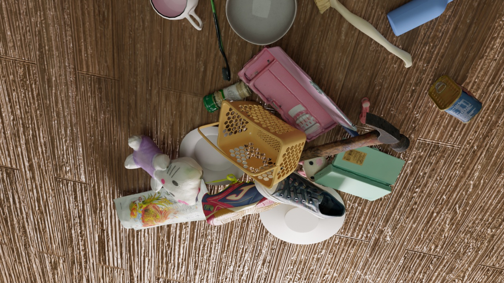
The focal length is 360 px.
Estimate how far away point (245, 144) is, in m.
0.69
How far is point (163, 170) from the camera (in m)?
0.84
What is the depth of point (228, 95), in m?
0.78
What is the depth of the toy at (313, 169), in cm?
86.8
